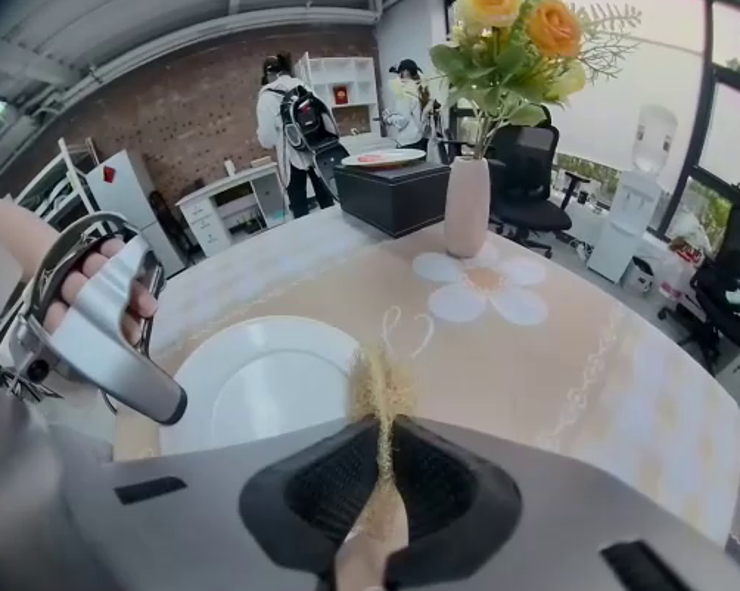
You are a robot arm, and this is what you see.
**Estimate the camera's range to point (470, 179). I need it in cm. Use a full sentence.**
The distance from the camera to point (470, 179) is 22.3 cm.

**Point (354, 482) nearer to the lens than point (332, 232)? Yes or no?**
Yes.

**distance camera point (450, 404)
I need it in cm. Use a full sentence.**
Judging by eye, point (450, 404) is 15.0 cm from the camera.

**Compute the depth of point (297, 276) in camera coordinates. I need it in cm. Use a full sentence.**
Point (297, 276) lies at roughly 31.0 cm from the camera.

